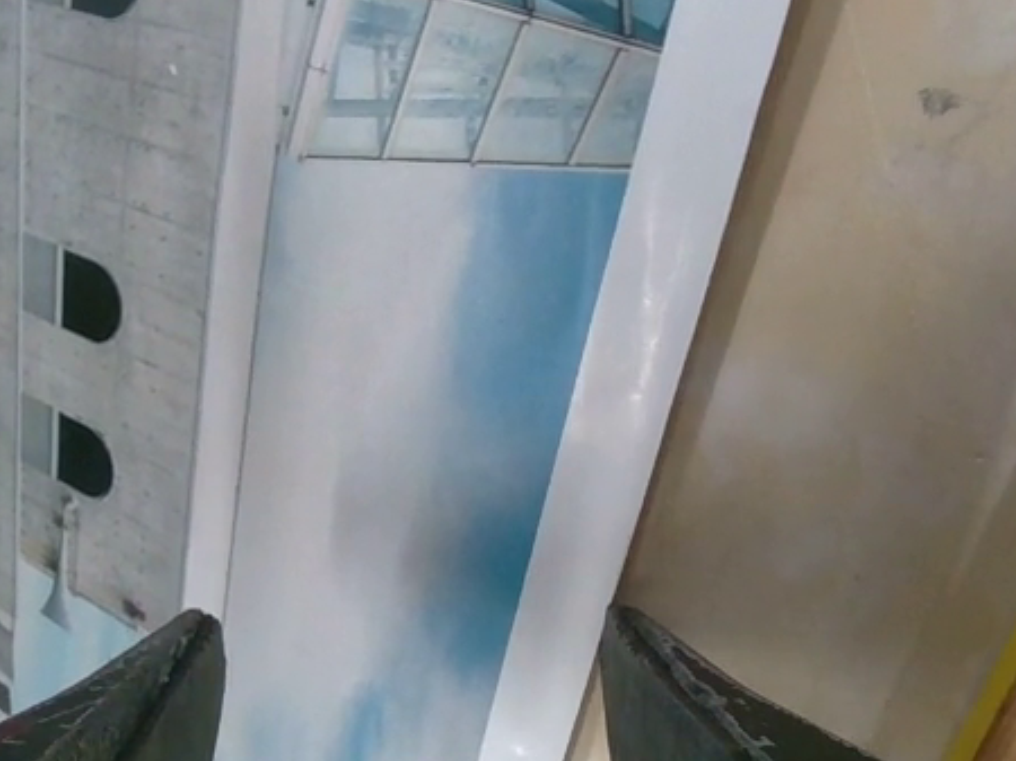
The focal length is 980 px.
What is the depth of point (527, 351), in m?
0.14
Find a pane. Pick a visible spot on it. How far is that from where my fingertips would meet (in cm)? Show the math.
Where the fingertips would meet: at (410, 627), depth ~ 14.9 cm
Pane: at (473, 35), depth ~ 13.6 cm
Ahead = object depth - fingertip depth = 13.6 - 14.9 = -1.3 cm
Right of the fingertips ~ 0.9 cm
Down from the fingertips ~ -8.5 cm
Straight-line distance = sqrt(ahead**2 + right**2 + down**2) = sqrt((-1.3)**2 + 0.9**2 + (-8.5)**2) = 8.6 cm
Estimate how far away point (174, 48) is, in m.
0.16
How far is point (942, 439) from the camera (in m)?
0.12
